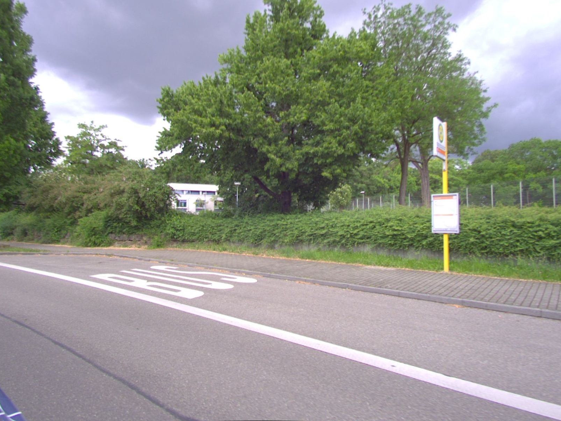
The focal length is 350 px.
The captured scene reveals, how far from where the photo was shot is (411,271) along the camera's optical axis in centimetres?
823

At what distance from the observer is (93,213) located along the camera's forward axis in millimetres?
15867

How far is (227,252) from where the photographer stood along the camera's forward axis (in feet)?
41.7

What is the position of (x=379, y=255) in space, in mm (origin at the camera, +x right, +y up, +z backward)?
(2850, -1254, -10256)

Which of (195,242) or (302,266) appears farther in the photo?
(195,242)

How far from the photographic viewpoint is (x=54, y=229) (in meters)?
17.4

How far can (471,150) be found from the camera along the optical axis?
1913cm

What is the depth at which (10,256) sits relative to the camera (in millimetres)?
13209

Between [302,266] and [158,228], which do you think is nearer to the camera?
[302,266]

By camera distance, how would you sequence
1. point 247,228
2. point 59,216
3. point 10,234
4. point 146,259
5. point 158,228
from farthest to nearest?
1. point 10,234
2. point 59,216
3. point 158,228
4. point 247,228
5. point 146,259

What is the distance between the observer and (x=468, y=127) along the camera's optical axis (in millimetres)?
18978

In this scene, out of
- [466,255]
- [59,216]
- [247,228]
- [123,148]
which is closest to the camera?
[466,255]

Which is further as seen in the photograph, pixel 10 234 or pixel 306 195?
pixel 10 234

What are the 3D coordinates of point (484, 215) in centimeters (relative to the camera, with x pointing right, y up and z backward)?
(524, -12, -930)

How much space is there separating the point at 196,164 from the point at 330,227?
7077 millimetres

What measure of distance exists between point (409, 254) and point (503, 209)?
104 inches

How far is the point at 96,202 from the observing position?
1678cm

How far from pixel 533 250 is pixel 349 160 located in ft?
20.6

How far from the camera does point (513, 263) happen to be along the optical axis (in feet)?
26.7

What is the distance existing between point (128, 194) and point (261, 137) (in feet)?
20.1

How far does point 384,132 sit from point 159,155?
11.4m

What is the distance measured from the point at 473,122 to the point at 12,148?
21.1 m

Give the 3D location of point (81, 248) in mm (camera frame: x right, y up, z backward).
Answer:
(-8724, -1618, -14913)
